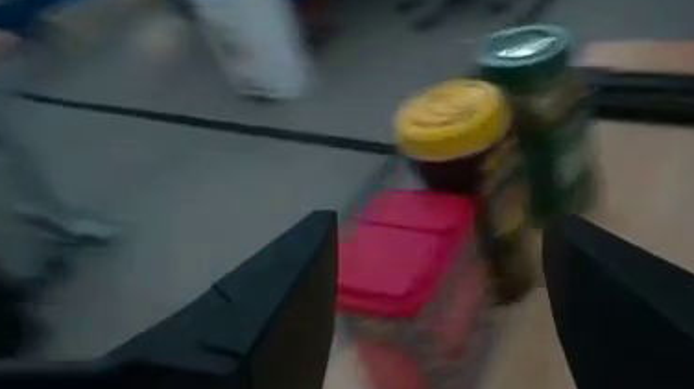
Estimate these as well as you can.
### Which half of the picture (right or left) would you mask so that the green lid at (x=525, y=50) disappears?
right

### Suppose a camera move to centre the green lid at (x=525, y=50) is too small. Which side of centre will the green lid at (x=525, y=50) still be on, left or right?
right

